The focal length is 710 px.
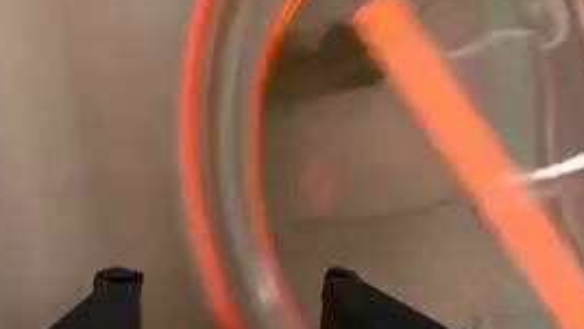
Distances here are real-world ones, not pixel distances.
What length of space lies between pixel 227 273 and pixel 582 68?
0.105 metres

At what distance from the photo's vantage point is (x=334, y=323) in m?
0.101

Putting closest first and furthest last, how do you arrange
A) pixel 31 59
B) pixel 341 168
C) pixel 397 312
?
pixel 397 312
pixel 31 59
pixel 341 168

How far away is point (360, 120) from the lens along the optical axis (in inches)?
6.03

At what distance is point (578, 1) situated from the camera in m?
0.184

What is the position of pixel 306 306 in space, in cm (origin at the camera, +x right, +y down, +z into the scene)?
(0.2, 2.7, 13.7)

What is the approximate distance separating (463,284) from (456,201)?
0.058 ft

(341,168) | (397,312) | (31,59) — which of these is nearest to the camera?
(397,312)

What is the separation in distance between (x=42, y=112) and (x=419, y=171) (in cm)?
8.0

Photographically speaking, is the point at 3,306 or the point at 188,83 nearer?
the point at 3,306

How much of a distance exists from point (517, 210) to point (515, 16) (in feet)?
0.151

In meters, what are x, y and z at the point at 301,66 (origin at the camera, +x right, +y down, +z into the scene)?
(0.001, -0.020, 0.149)

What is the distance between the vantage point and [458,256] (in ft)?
0.514

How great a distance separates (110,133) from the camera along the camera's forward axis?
128mm

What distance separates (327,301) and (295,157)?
0.045 metres

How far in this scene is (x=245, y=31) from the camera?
0.470 ft

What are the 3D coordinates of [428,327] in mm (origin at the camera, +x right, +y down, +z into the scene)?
(16, 20, 89)

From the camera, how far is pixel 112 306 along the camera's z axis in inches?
3.45

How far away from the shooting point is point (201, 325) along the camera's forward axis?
0.127m

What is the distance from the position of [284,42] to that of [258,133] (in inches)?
0.84

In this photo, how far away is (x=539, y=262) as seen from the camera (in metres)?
0.166
